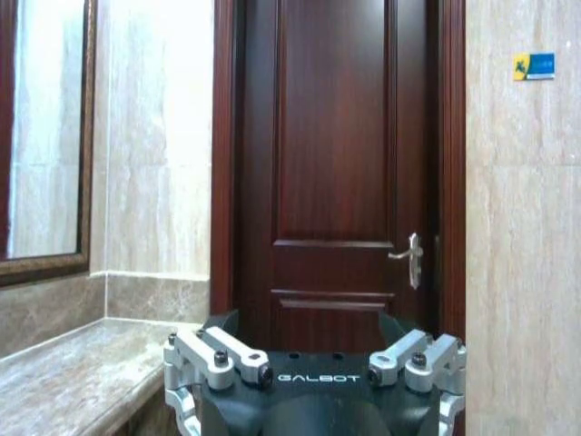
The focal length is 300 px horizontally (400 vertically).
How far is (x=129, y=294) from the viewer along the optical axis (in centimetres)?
100.8

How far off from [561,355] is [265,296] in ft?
3.109

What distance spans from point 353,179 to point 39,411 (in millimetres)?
939

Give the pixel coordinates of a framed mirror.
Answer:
[41,136]

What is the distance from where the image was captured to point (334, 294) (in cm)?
106.1

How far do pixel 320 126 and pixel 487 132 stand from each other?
55.2cm

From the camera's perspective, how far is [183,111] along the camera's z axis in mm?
1051

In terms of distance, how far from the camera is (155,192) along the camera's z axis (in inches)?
40.95

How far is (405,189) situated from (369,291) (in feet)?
0.985

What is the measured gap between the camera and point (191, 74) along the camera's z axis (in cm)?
105.6

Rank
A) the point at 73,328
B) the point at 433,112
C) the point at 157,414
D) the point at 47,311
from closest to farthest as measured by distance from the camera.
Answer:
the point at 157,414, the point at 47,311, the point at 73,328, the point at 433,112

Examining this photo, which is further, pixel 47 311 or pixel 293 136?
pixel 293 136

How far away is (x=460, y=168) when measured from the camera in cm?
93.2

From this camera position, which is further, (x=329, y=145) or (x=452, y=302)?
(x=329, y=145)

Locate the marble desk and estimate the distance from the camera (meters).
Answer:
(73,381), 0.620 meters

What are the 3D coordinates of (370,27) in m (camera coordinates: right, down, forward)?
(0.282, -0.536, 1.090)

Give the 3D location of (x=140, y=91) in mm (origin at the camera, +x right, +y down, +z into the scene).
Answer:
(-560, -353, 1069)

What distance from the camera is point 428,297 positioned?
1.026 m

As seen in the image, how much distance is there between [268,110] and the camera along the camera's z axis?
1.102m
